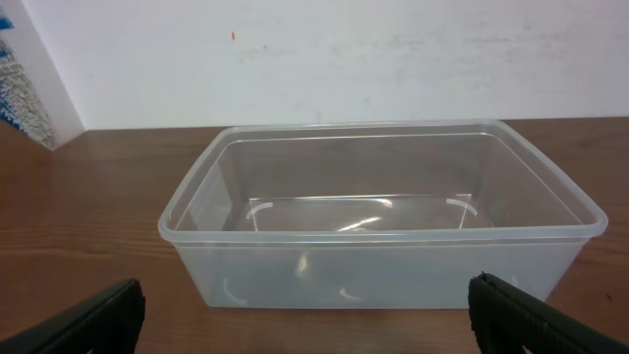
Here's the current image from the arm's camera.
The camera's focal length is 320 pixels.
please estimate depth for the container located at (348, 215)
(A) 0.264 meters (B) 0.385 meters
(B) 0.385 meters

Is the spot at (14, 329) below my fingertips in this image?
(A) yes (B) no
(A) yes

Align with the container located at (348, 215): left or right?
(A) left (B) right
(B) right

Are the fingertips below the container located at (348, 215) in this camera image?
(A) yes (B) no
(A) yes

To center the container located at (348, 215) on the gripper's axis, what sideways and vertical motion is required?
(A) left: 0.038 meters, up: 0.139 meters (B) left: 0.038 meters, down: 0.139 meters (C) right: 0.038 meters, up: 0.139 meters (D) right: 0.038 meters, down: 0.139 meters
(D) right: 0.038 meters, down: 0.139 meters

